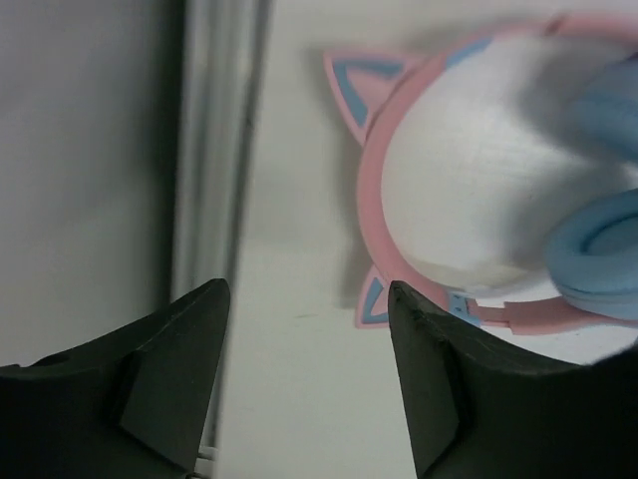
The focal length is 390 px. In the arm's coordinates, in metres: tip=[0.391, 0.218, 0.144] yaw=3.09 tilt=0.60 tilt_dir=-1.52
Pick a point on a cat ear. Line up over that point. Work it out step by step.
Cat ear: pixel (364, 79)
Going straight down, the gripper lands at: (326, 210)
Offset right in the picture ~ 0.025 m
Offset up in the picture ~ 0.084 m
Picture right, in the arm's axes = (cos(yaw), sin(yaw)) = (cos(3.09), sin(3.09)) = (-0.999, 0.052)
Picture up, in the arm's axes = (-sin(yaw), cos(yaw)) = (-0.052, -0.999)
Move = offset right * picture right + offset up * picture up = 0.025 * (-0.999, 0.052) + 0.084 * (-0.052, -0.999) = (-0.029, -0.083) m
Goal = tip + move = (0.391, 0.218) + (-0.029, -0.083) = (0.362, 0.135) m
Distance to move = sqrt((-0.029)**2 + (-0.083)**2) = 0.088 m
Already lined up (within 0.02 m)? 0.088 >= 0.02, so no
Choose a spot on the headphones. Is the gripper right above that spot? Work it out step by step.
Headphones: pixel (592, 248)
Going straight down, the gripper lands at: (326, 210)
Offset right in the picture ~ 0.160 m
Offset up in the picture ~ -0.012 m
Picture right, in the arm's axes = (cos(yaw), sin(yaw)) = (cos(3.09), sin(3.09)) = (-0.999, 0.052)
Picture up, in the arm's axes = (-sin(yaw), cos(yaw)) = (-0.052, -0.999)
Move = offset right * picture right + offset up * picture up = 0.160 * (-0.999, 0.052) + (-0.012) * (-0.052, -0.999) = (-0.159, 0.020) m
Goal = tip + move = (0.391, 0.218) + (-0.159, 0.020) = (0.232, 0.238) m
Distance to move = sqrt((-0.159)**2 + 0.020**2) = 0.160 m
Lined up (within 0.02 m)? 0.160 >= 0.02, so no
